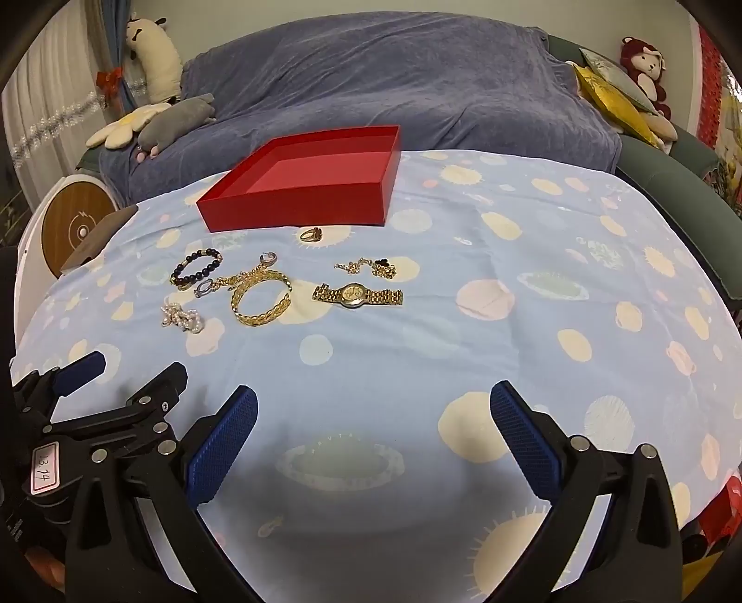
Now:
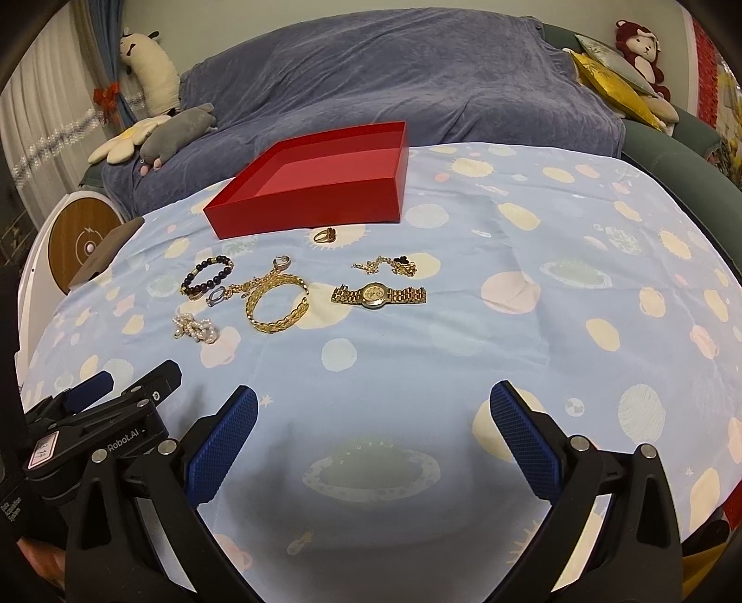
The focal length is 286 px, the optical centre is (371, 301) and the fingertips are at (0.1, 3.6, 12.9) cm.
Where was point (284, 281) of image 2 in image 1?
[269, 277]
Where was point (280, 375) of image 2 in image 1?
[260, 367]
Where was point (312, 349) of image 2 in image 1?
[291, 344]
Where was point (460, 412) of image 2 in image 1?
[428, 411]
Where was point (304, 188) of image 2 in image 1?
[295, 188]
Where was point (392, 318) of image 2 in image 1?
[369, 318]
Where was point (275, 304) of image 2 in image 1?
[259, 298]
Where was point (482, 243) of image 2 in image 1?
[462, 251]
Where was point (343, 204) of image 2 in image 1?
[331, 205]
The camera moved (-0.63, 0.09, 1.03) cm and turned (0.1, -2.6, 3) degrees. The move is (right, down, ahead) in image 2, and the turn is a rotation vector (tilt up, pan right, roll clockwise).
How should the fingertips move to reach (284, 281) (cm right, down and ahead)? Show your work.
Match in image 1: (269, 277)
Lens distortion: small
With the camera's turn undone = (269, 277) rotated by (-0.1, 2.6, -3) degrees = (282, 283)
Parallax in x = 282 - 284 = -2 px, too small to triangulate
Estimated depth ~ 25.1 cm
Right of the camera ~ -7.9 cm
Down from the camera ~ -1.8 cm
From the fingertips = (right, down, depth) - fingertips = (-7.9, -1.8, 25.1) - (0.1, 3.6, 12.9) = (-8.0, -5.4, 12.2) cm
Between the fingers? no
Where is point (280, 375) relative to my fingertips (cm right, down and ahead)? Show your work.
Match in image 1: (260, 367)
Lens distortion: small
With the camera's turn undone = (260, 367) rotated by (-0.1, 2.6, -3) degrees = (278, 372)
Parallax in y = 372 - 375 = -3 px, too small to triangulate
Estimated depth ~ 18.5 cm
Right of the camera ~ -6.2 cm
Down from the camera ~ 5.1 cm
From the fingertips = (right, down, depth) - fingertips = (-6.2, 5.1, 18.5) - (0.1, 3.6, 12.9) = (-6.3, 1.5, 5.6) cm
Between the fingers? no
